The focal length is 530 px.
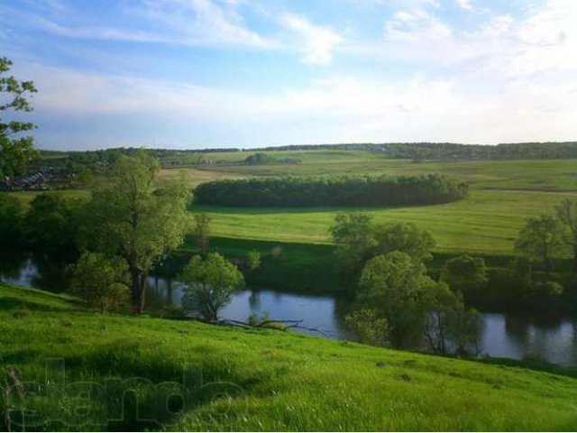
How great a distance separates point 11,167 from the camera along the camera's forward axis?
28656 mm

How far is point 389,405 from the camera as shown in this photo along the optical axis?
7598 millimetres

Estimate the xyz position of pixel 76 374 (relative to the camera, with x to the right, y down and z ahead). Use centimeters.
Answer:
(-384, 286, 959)

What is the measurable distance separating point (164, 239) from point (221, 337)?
15.5m

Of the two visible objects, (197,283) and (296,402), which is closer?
(296,402)

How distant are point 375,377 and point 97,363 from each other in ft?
18.0

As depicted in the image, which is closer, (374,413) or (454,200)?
(374,413)

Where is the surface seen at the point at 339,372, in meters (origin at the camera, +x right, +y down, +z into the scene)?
(0.99, 3.03, 10.31)

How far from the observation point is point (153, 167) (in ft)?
113

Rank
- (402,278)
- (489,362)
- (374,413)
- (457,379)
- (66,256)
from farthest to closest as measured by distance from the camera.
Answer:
(66,256) > (402,278) > (489,362) > (457,379) > (374,413)

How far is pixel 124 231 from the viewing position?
3297 cm

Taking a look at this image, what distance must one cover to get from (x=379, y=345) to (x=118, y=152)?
22.9 metres

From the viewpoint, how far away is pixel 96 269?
32.2 metres

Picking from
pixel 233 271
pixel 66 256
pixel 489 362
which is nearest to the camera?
pixel 489 362

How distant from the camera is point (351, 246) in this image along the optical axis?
189ft

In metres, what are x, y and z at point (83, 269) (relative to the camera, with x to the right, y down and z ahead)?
(-12.61, 3.24, 32.59)

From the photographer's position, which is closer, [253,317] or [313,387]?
[313,387]

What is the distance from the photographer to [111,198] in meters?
33.3

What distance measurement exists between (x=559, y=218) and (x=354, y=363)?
46.4 m

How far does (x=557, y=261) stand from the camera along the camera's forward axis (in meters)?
53.9

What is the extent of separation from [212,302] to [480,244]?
32321 millimetres

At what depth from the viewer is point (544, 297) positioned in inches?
1909

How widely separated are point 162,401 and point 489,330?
39.8m
